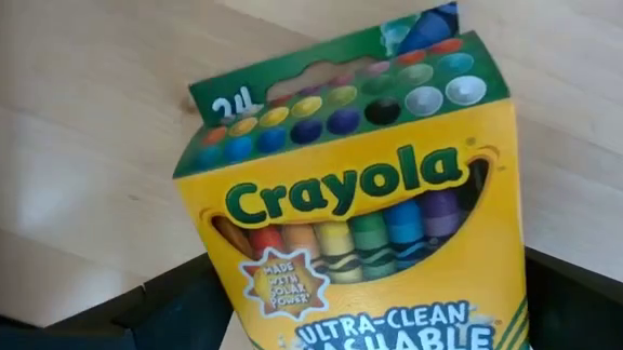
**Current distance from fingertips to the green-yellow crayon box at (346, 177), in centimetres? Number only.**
4.4

